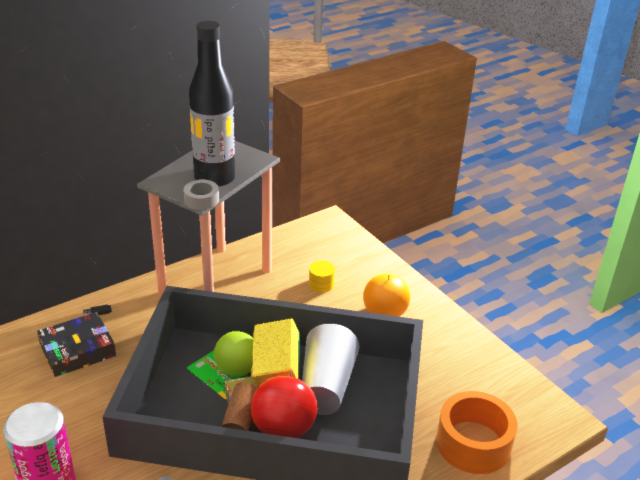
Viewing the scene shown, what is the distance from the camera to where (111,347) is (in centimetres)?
121.0

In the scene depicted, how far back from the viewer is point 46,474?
97.3 centimetres

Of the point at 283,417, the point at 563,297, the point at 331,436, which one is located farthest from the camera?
the point at 563,297

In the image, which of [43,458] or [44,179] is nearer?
[43,458]

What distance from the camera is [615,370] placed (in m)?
2.274

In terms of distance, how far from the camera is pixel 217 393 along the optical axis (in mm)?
1169

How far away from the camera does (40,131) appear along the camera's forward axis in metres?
1.424

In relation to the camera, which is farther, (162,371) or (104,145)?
(104,145)

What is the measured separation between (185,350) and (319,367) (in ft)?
0.746

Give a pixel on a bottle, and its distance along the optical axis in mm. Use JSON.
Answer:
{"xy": [211, 111], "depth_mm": 1137}

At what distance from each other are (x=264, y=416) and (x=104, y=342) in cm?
30.3

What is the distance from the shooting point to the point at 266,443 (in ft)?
3.326

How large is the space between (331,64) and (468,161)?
37.93 inches

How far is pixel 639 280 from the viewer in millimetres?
2497

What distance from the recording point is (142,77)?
4.869ft

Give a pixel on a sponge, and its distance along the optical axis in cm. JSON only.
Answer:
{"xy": [275, 350], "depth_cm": 113.2}

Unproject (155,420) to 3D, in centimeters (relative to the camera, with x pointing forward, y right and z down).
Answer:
(103.2, -20.2, 22.2)

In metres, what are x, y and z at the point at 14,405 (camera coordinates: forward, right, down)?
(1.142, -0.415, 0.225)

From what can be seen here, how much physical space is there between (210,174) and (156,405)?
33.0 cm
